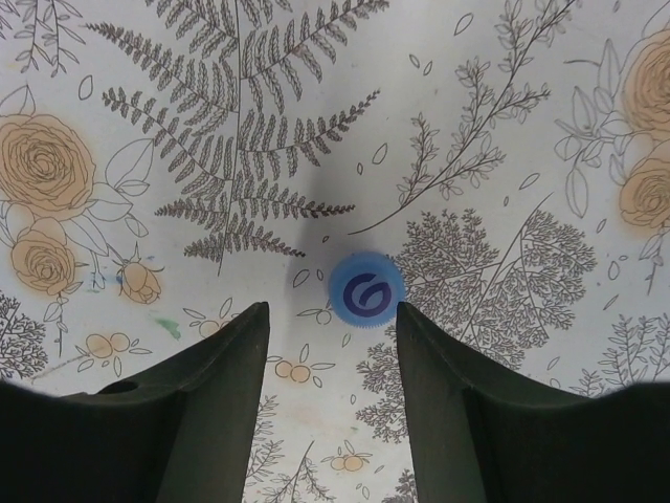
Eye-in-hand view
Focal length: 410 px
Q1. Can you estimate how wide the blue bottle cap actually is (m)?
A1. 0.031

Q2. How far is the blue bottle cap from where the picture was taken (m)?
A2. 0.169

